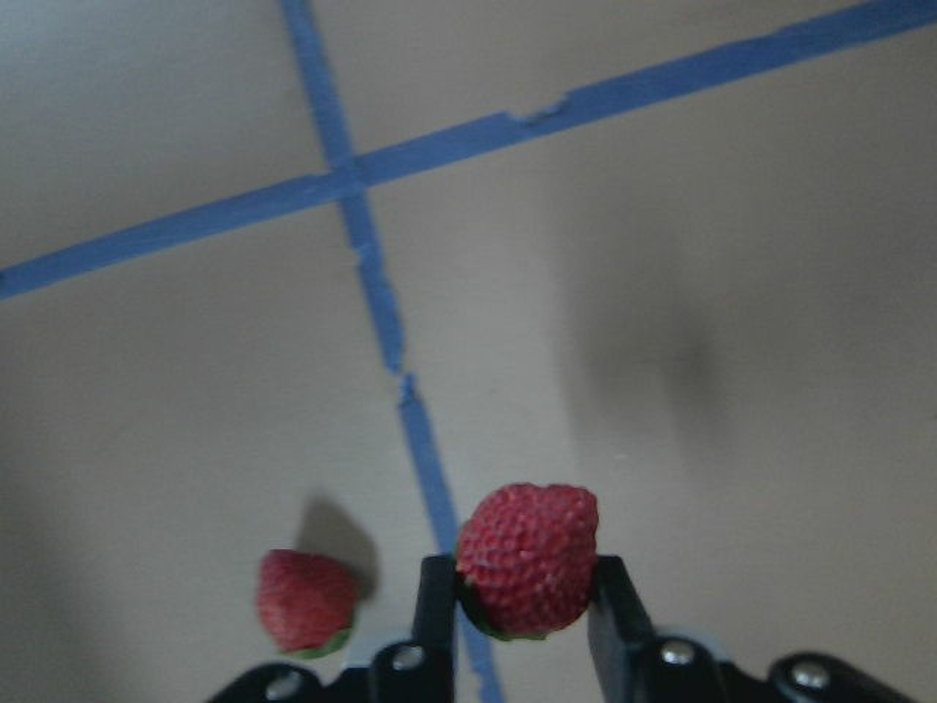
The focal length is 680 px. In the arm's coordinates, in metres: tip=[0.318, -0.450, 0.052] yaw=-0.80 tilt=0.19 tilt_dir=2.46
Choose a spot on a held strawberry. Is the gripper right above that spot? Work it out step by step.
Held strawberry: at (527, 557)
Going straight down, the gripper lands at: (522, 598)
Error right in the image ≈ 0.005 m
Error up in the image ≈ 0.021 m
Image right, in the arm's axes = (cos(yaw), sin(yaw)) = (cos(-0.80), sin(-0.80)) = (0.697, -0.717)
Image up, in the arm's axes = (-sin(yaw), cos(yaw)) = (0.717, 0.697)
Move = error right × image right + error up × image up = 0.005 × (0.697, -0.717) + 0.021 × (0.717, 0.697) = (0.019, 0.011) m
New position = tip + move = (0.318, -0.450) + (0.019, 0.011) = (0.337, -0.439) m
Length of the move = √(0.019² + 0.011²) = 0.022 m
Lined up (within 0.02 m)? 0.022 ≥ 0.02, so no
